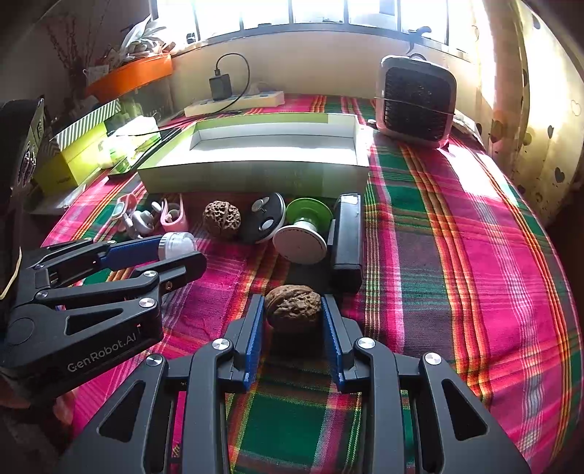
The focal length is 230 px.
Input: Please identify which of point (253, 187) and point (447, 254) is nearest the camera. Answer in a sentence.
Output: Out of point (253, 187) and point (447, 254), closest to the camera is point (447, 254).
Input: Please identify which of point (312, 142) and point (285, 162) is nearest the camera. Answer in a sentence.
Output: Out of point (312, 142) and point (285, 162), closest to the camera is point (285, 162).
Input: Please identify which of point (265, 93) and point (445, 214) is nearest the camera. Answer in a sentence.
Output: Out of point (265, 93) and point (445, 214), closest to the camera is point (445, 214).
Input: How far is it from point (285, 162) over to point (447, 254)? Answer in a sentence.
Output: The segment joining point (285, 162) and point (447, 254) has a length of 5.9 inches.
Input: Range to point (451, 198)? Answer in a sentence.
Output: Seen from the camera, point (451, 198) lies at a depth of 7.5 inches.
